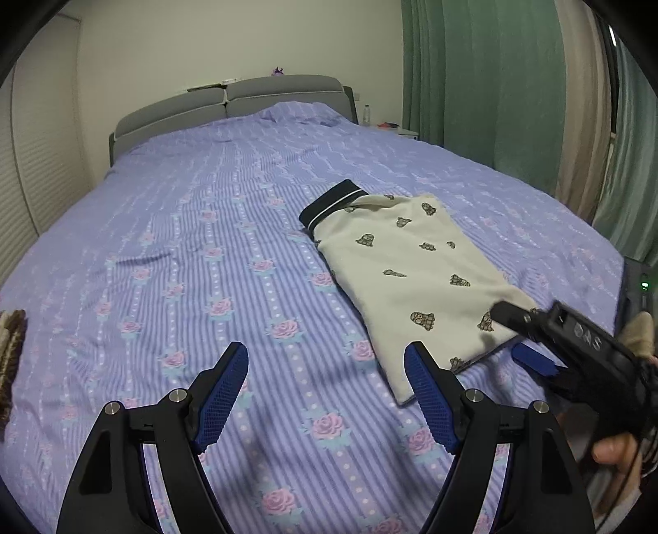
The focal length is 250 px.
Which of these two is further from the camera: the surface at <114, 351>, the surface at <363, 134>?
the surface at <363, 134>
Which of these two is further from the camera: the surface at <420, 302>, the surface at <421, 252>?
the surface at <421, 252>
Which of these two is further from the camera: the surface at <204, 339>, the surface at <324, 134>?
the surface at <324, 134>
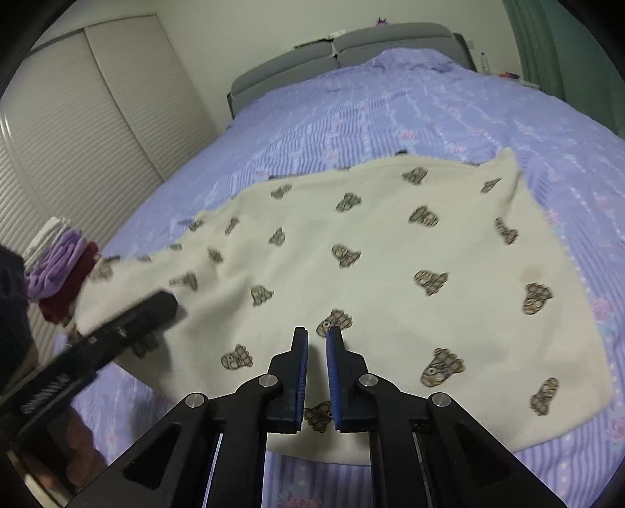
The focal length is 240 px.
Which of these two is further from the camera: the surface at <182, 108>, the surface at <453, 160>?
the surface at <182, 108>
Which of these two is further from the camera: the surface at <199, 384>, the surface at <250, 197>?
the surface at <250, 197>
Which of these two is further from the camera: the surface at <181, 160>, the surface at <501, 239>?
the surface at <181, 160>
